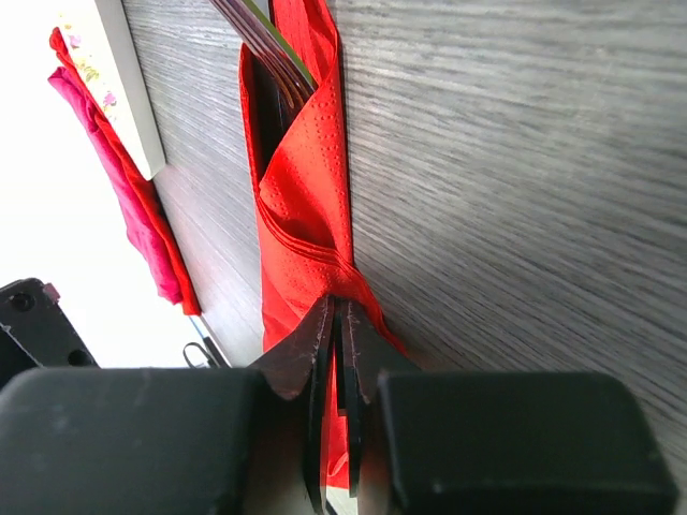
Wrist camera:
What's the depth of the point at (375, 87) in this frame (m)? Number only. 0.093
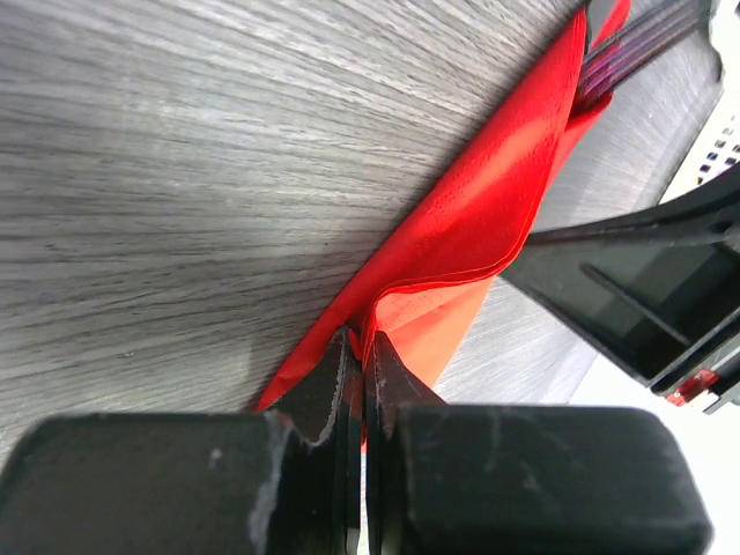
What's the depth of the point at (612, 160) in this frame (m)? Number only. 0.265
